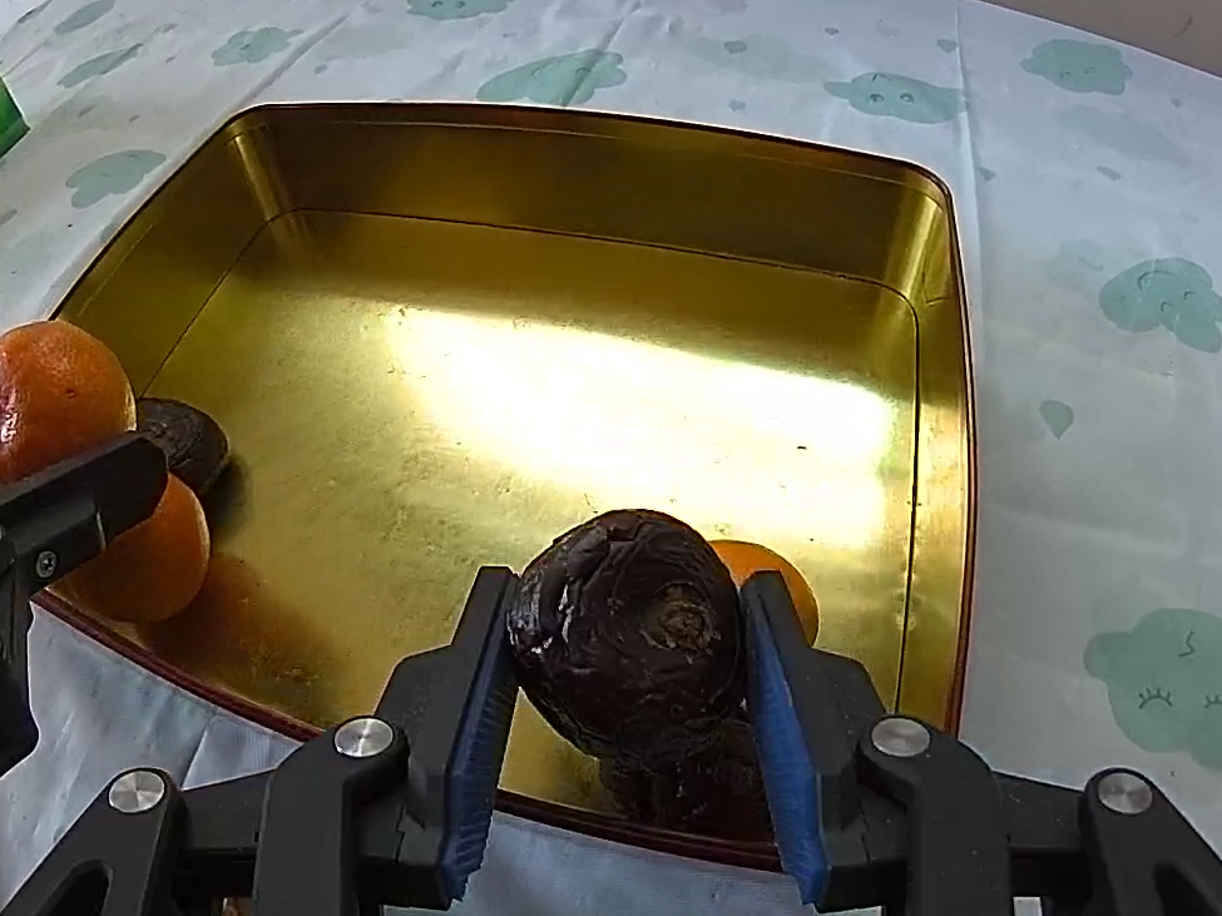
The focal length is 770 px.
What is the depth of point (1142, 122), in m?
0.305
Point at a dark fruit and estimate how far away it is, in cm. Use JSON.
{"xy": [622, 620], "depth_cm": 10.3}
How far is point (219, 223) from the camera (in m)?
0.241
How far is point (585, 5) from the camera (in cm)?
37.2
